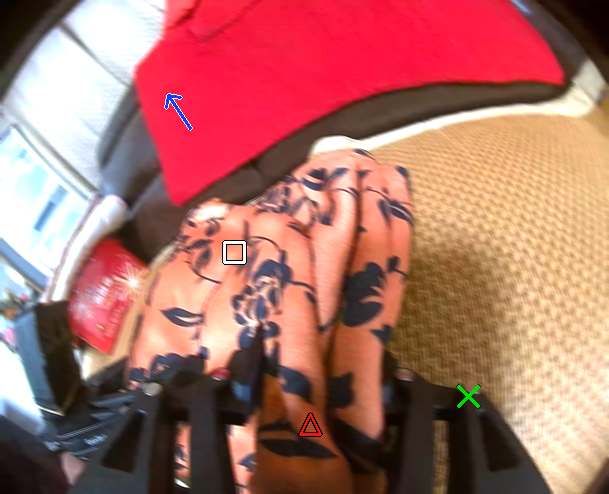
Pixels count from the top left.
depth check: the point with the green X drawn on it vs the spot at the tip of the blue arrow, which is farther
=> The spot at the tip of the blue arrow
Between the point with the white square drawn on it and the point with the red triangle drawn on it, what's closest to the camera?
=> The point with the red triangle drawn on it
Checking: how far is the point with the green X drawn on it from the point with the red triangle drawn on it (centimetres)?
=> 5.7cm
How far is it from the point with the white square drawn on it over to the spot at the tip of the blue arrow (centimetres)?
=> 43.0cm
